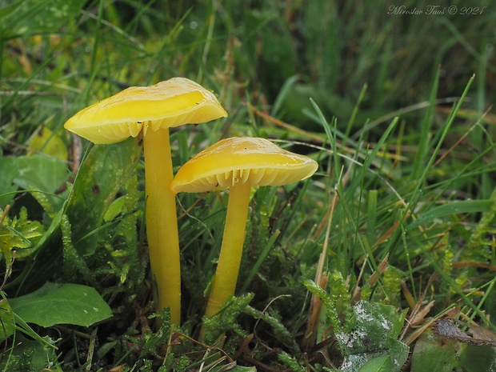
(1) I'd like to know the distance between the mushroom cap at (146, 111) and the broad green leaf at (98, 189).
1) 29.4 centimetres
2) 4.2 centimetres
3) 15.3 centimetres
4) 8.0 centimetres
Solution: 2
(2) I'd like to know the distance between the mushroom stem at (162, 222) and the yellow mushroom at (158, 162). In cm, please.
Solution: 1.6 centimetres
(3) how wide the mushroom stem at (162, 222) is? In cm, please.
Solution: 0.8 centimetres
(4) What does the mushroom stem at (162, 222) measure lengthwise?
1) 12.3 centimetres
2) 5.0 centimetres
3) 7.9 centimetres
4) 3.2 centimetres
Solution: 2
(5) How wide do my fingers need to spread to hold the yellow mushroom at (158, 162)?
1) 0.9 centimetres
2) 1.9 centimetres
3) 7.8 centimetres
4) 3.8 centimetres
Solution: 4
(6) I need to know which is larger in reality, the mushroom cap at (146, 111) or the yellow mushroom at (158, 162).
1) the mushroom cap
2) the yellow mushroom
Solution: 2
